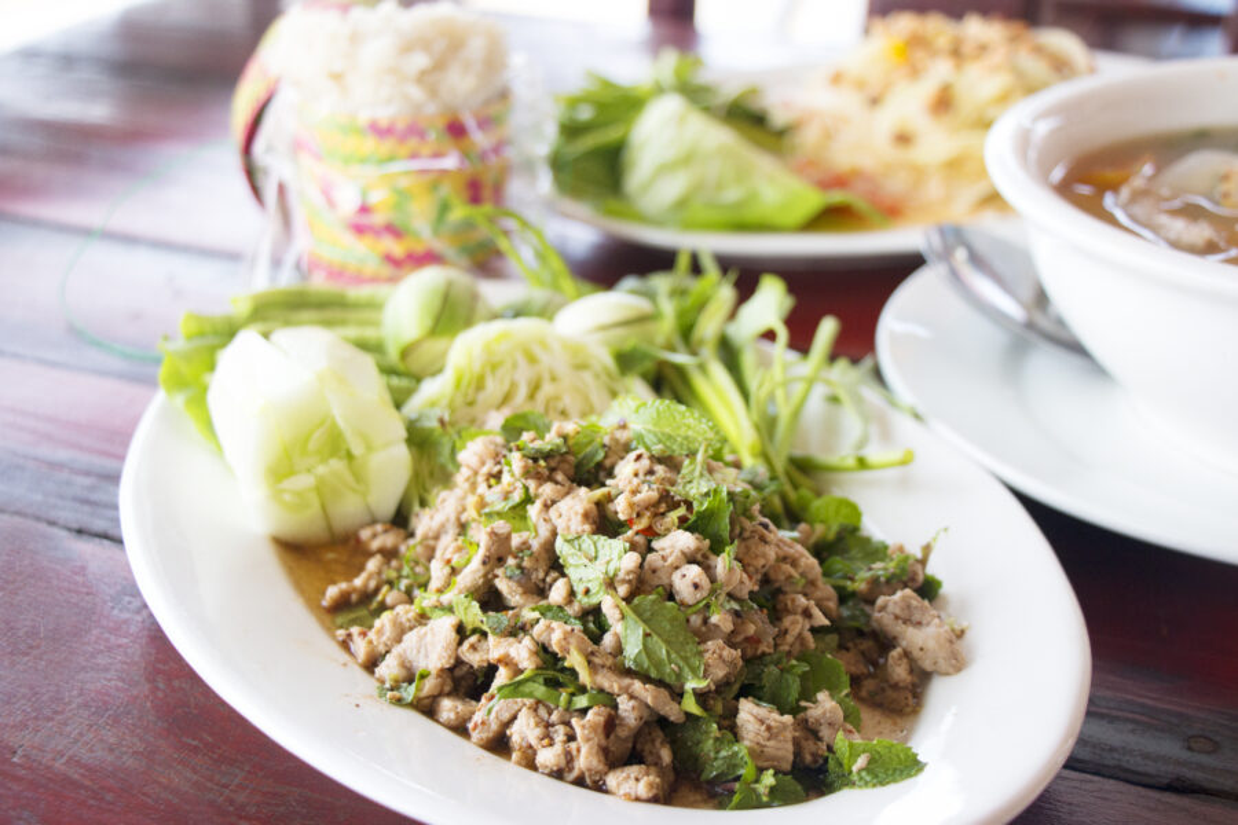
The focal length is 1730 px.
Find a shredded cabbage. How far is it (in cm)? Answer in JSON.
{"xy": [520, 373], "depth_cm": 51.3}
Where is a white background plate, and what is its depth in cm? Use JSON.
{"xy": [795, 241], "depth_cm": 63.3}
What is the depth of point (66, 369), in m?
0.562
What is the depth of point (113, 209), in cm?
66.5
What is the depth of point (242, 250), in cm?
64.6
